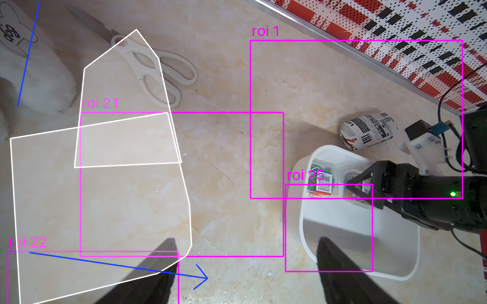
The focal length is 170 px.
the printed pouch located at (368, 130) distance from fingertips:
36 cm
